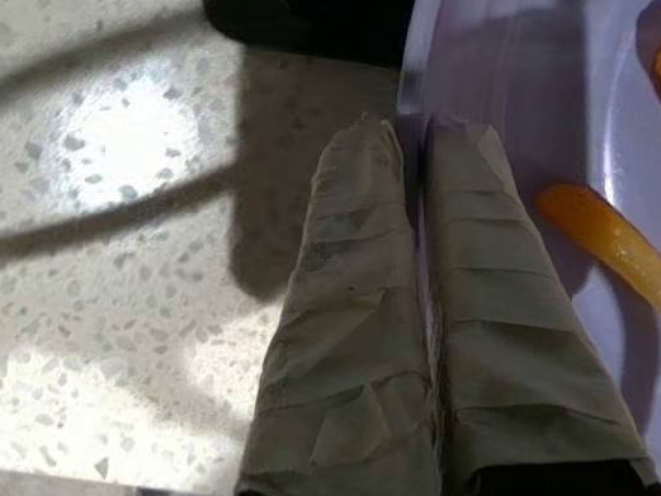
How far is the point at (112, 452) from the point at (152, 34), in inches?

3.6

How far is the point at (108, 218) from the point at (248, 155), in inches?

1.2

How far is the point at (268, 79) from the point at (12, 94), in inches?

1.9

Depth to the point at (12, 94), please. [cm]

15.8

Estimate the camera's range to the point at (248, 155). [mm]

164

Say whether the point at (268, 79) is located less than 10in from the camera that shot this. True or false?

True.

